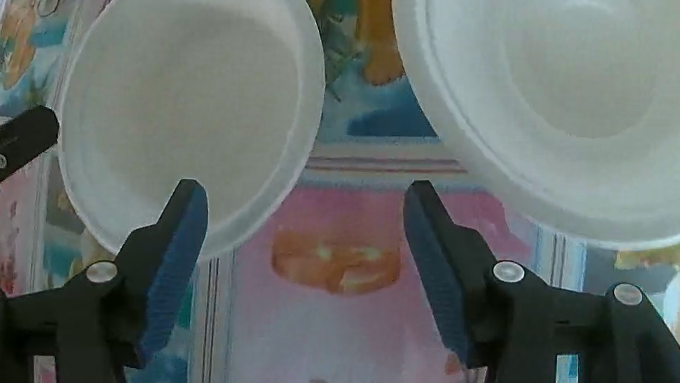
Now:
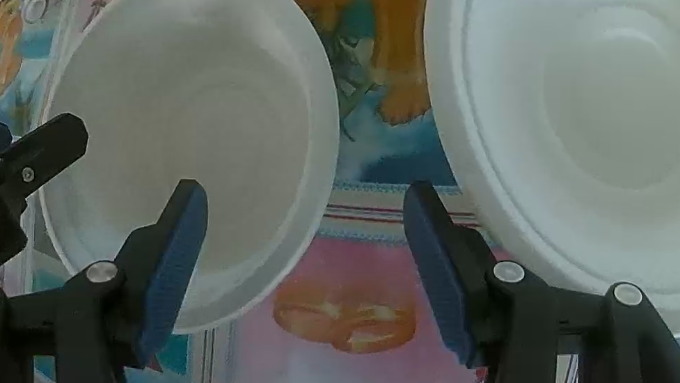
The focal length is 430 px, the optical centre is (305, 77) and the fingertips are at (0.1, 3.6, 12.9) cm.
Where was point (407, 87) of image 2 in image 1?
[386, 54]
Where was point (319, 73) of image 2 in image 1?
[309, 44]
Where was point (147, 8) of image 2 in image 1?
out of view
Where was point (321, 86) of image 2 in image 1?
[310, 57]
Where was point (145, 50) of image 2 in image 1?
[155, 29]
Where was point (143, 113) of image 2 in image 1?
[151, 87]
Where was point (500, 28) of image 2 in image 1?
out of view
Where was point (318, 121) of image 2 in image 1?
[306, 87]
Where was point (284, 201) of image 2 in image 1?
[279, 157]
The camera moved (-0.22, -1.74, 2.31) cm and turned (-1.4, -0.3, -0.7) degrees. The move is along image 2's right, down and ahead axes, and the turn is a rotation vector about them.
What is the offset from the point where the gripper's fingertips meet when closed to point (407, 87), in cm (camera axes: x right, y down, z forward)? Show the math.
Match in image 1: (386, 54)
Lens distortion: small
With the camera's turn undone = (386, 54) rotated by (1.4, 0.3, 0.7) degrees = (389, 44)
Disparity in y = 44 − 87 = -43 px
Pixels from centre = 44 − 77 = -33 px
Depth = (focal length × move down − pixels from centre × move ahead) / disparity = (430 × (-1.74) − (-33) × 2.31) / (-43) = (-748.2 − (-76.23)) / (-43) = -671.97 / (-43) = 15.6 cm
Right of the camera = (x − centre x) × depth / focal length = (407 − 305) × 15.6 / 430 = 3.7 cm
Down from the camera = (y − centre y) × depth / focal length = (87 − 77) × 15.6 / 430 = 0.4 cm
Offset = (right, down, depth) − fingertips = (3.7, 0.4, 15.6) − (0.1, 3.6, 12.9) = (3.6, -3.2, 2.7) cm
Between the fingers? no
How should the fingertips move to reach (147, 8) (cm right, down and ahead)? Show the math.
Match in image 1: out of view, so can't triangulate
Depth by eye ≈ 16.1 cm
Right of the camera ≈ -6.2 cm
Down from the camera ≈ -2.8 cm
Offset = (right, down, depth) − fingertips = (-6.2, -2.8, 16.1) − (0.1, 3.6, 12.9) = (-6.3, -6.4, 3.2) cm
Between the fingers? no
